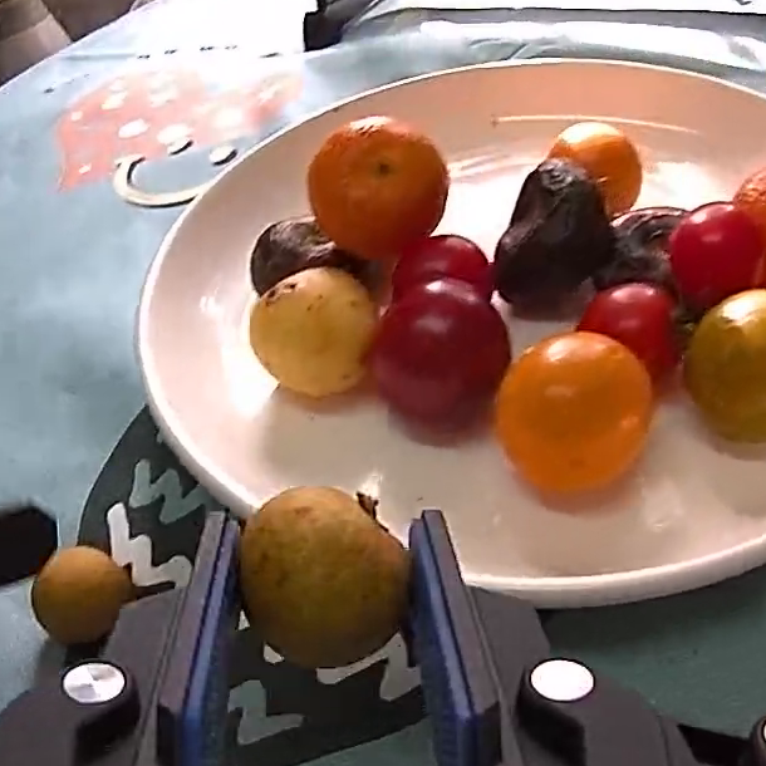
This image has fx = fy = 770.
Does the dark wrinkled passion fruit at (560, 232) fail to be farther from the camera than the yellow fruit at (323, 573)?
A: no
B: yes
A
Compared with the dark wrinkled passion fruit at (560, 232), does the yellow fruit at (323, 573) need the focus ring turned more toward infinity?
A: no
B: yes
A
Which way in the image would the orange at (378, 181) need to slide to cover the dark wrinkled passion fruit at (560, 232), right or left?
A: right
B: left
A
Trading the positions of the dark wrinkled passion fruit at (560, 232) and the orange at (378, 181), which of them, the orange at (378, 181) or the dark wrinkled passion fruit at (560, 232), moves to the right?
A: the dark wrinkled passion fruit
B: the orange
B
Suppose the wrist-camera picture is spun 180 degrees. Of the dark wrinkled passion fruit at (560, 232) or the yellow fruit at (323, 573), which ends up closer to the image's top?
A: the yellow fruit
B: the dark wrinkled passion fruit
A
